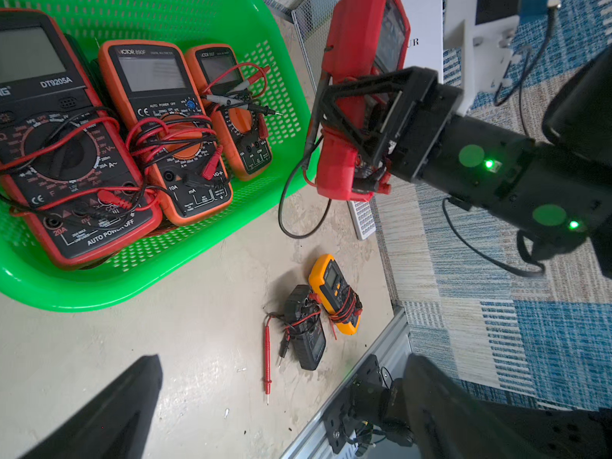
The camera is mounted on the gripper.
- What distance is the surface at (415, 204) from the camera at? [centimeters] Tell me briefly.
- About 67.8 cm.
- depth of the surface at (567, 95)
[centimeters] Tell me briefly.
- It's 18.1 cm away.
- How distant is the surface at (431, 326) from the surface at (567, 95)? [centimeters] Tell me briefly.
- 64.8 cm
